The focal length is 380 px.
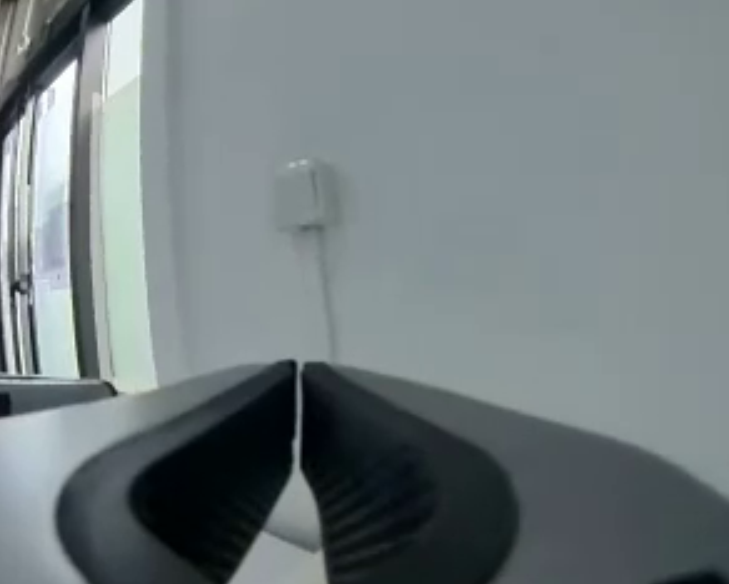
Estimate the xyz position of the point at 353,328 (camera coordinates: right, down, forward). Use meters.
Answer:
(-0.014, 0.047, 0.507)

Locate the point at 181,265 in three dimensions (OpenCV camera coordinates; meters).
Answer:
(-0.319, -0.034, 0.618)

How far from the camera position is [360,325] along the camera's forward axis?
502 millimetres

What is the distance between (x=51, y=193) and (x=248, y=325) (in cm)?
166.9

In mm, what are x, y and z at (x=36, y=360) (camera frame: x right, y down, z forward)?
(-1685, 487, 1619)

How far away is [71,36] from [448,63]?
205.2 cm

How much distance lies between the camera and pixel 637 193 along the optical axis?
347 mm

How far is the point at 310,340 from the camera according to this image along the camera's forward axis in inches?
21.15

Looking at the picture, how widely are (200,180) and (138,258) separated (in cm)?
76.4

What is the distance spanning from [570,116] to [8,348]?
286.0 cm

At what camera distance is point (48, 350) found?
5.053 ft

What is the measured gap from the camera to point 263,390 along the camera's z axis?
94mm

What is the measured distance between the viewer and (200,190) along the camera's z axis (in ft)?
1.937

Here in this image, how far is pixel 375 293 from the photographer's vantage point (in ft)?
1.600

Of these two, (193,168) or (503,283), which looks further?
(193,168)

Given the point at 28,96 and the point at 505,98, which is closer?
the point at 505,98

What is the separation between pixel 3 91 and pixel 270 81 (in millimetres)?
2769

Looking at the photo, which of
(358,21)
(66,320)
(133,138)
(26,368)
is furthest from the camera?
(26,368)

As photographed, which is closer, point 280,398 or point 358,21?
point 280,398

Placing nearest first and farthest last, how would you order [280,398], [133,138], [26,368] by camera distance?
[280,398]
[133,138]
[26,368]

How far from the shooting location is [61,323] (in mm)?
1444

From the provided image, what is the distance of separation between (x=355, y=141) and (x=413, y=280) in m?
0.196

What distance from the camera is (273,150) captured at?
0.524 m
